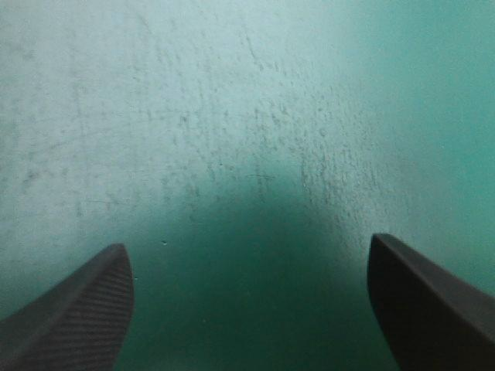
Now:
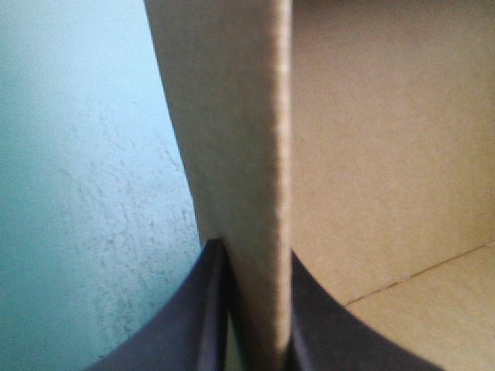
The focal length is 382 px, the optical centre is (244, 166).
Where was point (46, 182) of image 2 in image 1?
[120, 24]
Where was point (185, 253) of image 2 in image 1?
[253, 155]
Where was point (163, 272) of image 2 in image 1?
[231, 168]
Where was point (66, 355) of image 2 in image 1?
[131, 227]
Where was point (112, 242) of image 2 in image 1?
[186, 120]
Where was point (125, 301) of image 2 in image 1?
[194, 187]
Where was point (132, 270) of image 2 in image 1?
[203, 157]
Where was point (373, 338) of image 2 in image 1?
on the gripper
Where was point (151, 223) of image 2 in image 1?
[226, 113]
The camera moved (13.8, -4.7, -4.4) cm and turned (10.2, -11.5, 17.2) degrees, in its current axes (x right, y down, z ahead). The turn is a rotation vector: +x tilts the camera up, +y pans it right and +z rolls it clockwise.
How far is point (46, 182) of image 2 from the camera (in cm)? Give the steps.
Match in image 1: (120, 24)
Lens distortion: small
With the camera's turn undone = (120, 24) rotated by (-10.2, 11.5, -17.2) degrees = (180, 129)
Shift in x = 180 − 46 = 134 px
Pixels from centre = 180 − 244 = -64 px
Depth = (focal length × move right − pixels from centre × move ahead) / shift = (382 × 13.8 − (-64) × (-4.4)) / 134 = (5271.6 − 281.6) / 134 = 4990 / 134 = 37.2 cm
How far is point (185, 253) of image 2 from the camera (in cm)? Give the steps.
Match in image 1: (253, 155)
Lens distortion: small
With the camera's turn undone = (253, 155) rotated by (-10.2, 11.5, -17.2) degrees = (337, 209)
Shift in x = 337 − 185 = 152 px
Pixels from centre = 337 − 244 = 93 px
Depth = (focal length × move right − pixels from centre × move ahead) / shift = (382 × 13.8 − 93 × (-4.4)) / 152 = (5271.6 − (-409.2)) / 152 = 5680.8 / 152 = 37.4 cm
